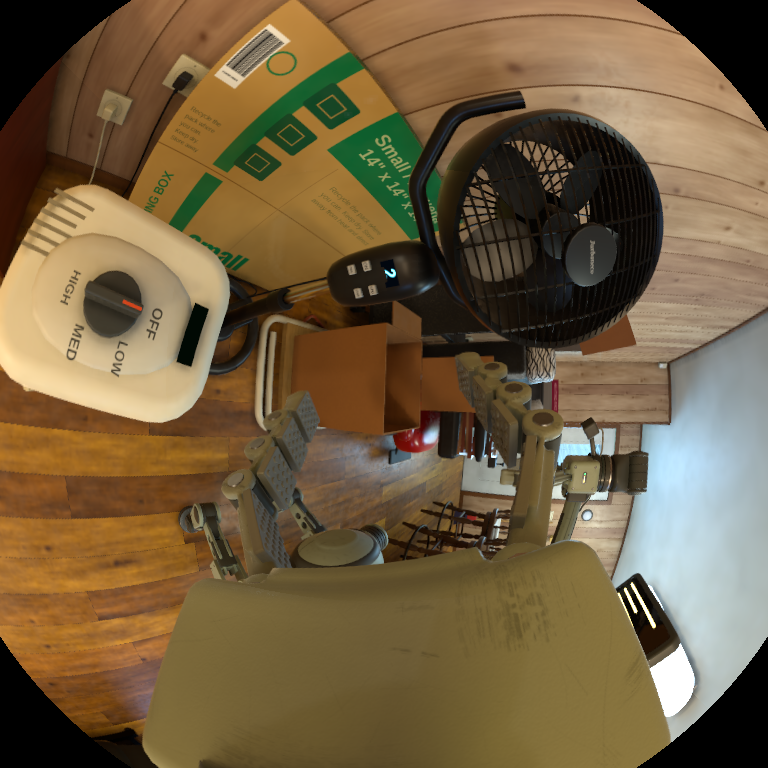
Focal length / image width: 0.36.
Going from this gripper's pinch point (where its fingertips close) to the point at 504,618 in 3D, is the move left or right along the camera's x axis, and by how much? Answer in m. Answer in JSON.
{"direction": "right", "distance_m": 0.016}

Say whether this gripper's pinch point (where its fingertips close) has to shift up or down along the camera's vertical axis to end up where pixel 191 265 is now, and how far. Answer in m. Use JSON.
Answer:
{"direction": "up", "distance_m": 0.106}

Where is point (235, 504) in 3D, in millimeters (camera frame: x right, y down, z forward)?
(-57, 46, 88)

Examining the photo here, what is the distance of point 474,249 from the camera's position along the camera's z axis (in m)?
0.26

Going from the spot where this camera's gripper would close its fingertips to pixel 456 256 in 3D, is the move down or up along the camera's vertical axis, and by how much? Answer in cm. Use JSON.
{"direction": "up", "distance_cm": 15.0}

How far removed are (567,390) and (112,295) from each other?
2.92 meters

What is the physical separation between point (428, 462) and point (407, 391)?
1.50 m

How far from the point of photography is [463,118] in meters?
0.22

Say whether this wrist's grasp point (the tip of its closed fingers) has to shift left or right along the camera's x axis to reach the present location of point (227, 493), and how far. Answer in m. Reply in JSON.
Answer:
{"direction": "left", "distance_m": 0.058}

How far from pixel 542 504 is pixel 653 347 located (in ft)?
8.22

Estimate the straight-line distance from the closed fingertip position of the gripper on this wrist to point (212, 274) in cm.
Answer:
18.6

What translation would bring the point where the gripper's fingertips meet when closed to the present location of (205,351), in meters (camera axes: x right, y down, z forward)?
(-0.150, -0.036, 0.049)

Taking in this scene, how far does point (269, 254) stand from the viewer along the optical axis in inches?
29.24

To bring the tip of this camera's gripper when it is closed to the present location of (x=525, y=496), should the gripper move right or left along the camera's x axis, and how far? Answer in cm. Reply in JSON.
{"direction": "right", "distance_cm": 3.6}

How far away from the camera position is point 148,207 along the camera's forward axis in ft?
1.35

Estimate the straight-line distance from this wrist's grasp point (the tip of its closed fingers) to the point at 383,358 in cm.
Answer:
68.4

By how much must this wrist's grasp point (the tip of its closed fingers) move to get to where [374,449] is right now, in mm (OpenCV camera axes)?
(-56, 380, 1462)

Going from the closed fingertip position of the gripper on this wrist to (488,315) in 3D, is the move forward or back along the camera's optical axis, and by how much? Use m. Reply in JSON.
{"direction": "forward", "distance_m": 0.180}

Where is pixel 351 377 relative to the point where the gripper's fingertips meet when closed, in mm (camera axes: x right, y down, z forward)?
(-104, -29, 735)

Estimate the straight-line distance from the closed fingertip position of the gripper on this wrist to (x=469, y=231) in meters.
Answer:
0.21
